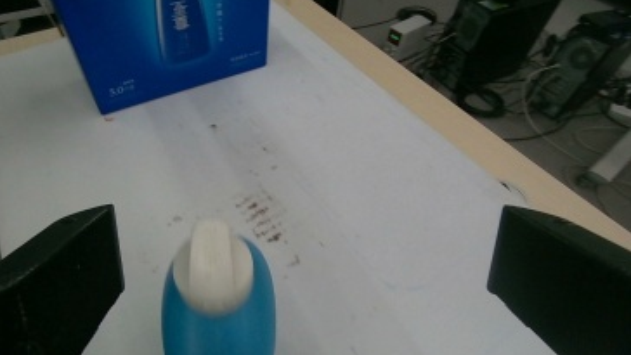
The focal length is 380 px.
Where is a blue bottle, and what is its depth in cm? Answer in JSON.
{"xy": [217, 319], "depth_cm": 18.2}
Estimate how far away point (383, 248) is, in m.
0.375
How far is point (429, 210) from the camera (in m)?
0.406
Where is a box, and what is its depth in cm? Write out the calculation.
Position in the image: (162, 40)
Opposite edges: (75, 51), (266, 51)
Span in pixels = 266 - 75 = 191 px
Physical span ≈ 24.8 cm
Distance = focal length × physical span / span in pixels = 380 × 24.8 / 191 = 49.3 cm
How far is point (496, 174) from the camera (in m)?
0.457
